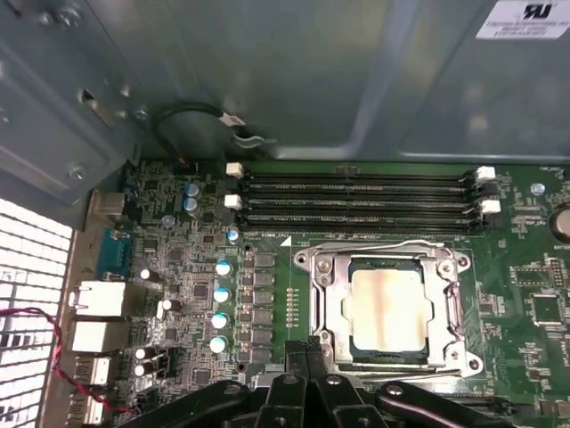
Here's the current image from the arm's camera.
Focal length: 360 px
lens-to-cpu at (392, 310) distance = 191 millimeters
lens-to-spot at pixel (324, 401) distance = 98 millimeters
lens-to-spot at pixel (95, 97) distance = 145 millimeters
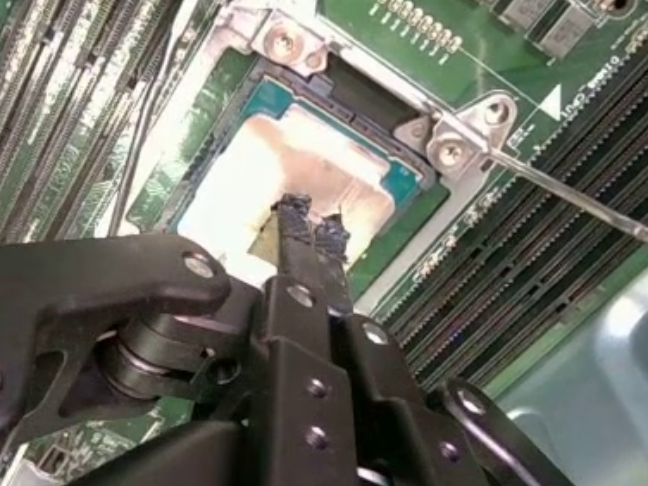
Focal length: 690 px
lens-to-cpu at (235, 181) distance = 164 millimeters
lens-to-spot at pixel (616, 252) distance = 184 millimeters
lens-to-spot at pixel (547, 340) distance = 200 millimeters
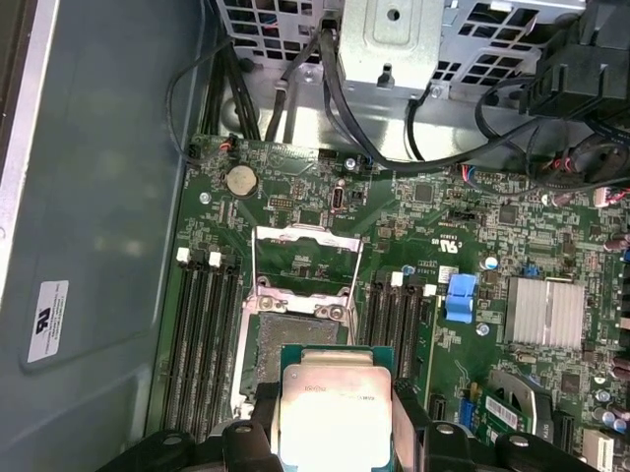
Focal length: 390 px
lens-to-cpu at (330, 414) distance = 148 millimeters
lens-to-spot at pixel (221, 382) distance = 252 millimeters
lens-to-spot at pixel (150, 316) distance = 245 millimeters
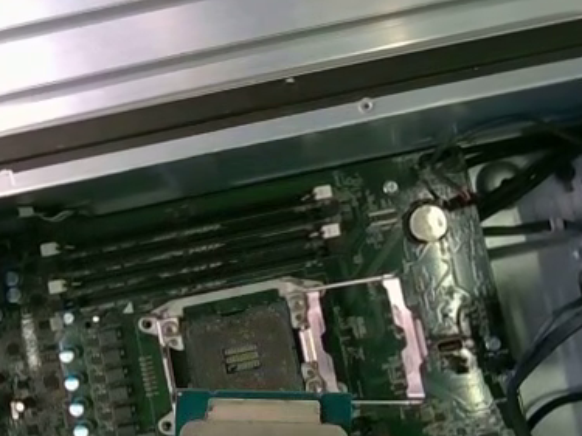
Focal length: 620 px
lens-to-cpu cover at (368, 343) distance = 338 millimeters
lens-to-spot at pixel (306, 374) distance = 330 millimeters
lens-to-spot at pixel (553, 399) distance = 352 millimeters
